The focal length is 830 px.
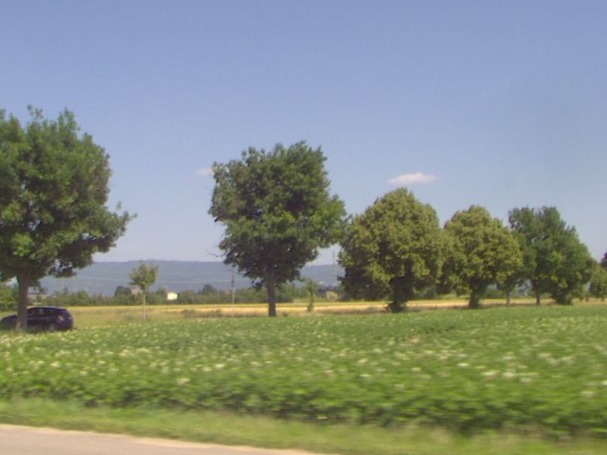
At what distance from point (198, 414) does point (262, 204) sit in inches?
1898

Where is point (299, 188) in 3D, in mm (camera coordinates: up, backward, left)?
(2575, -57509, 418)

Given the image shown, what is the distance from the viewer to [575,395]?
10.7m

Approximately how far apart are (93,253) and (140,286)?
11.9 metres

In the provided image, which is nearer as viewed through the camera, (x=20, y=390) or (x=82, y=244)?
(x=20, y=390)

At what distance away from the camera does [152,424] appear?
1049cm

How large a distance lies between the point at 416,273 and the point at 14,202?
43718 mm

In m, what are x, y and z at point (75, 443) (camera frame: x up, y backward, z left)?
(-2.45, -9.49, 2.71)

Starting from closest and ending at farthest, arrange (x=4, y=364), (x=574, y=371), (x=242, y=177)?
(x=574, y=371) → (x=4, y=364) → (x=242, y=177)

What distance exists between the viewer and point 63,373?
1404 cm

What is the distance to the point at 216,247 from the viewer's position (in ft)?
195

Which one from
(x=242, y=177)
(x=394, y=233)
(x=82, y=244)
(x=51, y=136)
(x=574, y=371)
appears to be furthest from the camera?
(x=394, y=233)

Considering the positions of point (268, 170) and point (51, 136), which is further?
point (268, 170)

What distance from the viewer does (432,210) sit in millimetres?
79850

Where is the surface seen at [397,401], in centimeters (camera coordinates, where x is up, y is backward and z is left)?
(-223, -1122, -124)

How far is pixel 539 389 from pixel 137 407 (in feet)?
17.2

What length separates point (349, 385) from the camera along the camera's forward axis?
1132 cm

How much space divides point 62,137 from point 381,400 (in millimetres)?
35770

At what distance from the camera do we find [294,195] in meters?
58.5

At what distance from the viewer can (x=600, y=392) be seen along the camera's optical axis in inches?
412

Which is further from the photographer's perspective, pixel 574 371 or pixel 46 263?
pixel 46 263

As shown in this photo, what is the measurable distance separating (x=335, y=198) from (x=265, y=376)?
159 ft

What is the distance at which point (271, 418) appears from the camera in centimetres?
1001
